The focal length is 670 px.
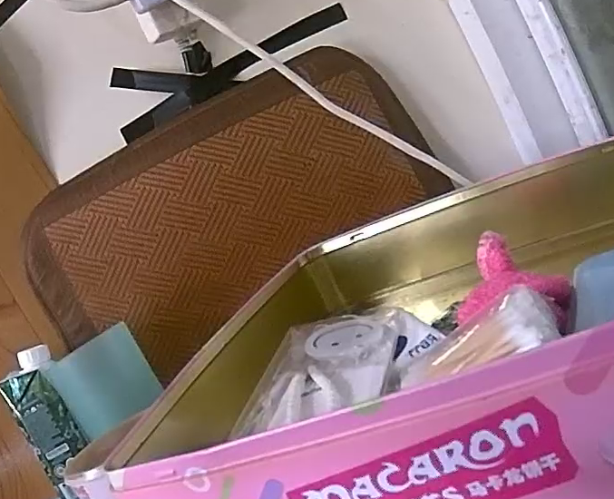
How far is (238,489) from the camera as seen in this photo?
25.1 cm

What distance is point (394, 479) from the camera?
226mm

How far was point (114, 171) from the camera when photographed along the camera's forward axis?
22.60 inches

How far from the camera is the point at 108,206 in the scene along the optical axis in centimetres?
56.9

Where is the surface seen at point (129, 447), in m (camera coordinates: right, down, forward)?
(-0.087, 0.094, 0.310)

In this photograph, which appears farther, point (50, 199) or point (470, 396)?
point (50, 199)

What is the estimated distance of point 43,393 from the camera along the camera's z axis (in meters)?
0.519

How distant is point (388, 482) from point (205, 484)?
0.077m

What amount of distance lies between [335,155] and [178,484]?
0.381 meters

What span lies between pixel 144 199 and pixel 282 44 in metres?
0.189

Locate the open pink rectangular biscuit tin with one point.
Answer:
[521, 457]

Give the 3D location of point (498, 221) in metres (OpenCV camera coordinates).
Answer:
(0.140, -0.023, 0.489)

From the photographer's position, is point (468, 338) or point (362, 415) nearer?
point (362, 415)

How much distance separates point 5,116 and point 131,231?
0.516 ft

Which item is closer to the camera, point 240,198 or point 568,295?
point 568,295

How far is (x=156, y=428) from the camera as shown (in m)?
0.333

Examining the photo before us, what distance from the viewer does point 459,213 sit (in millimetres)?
496

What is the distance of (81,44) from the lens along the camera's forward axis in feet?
1.900
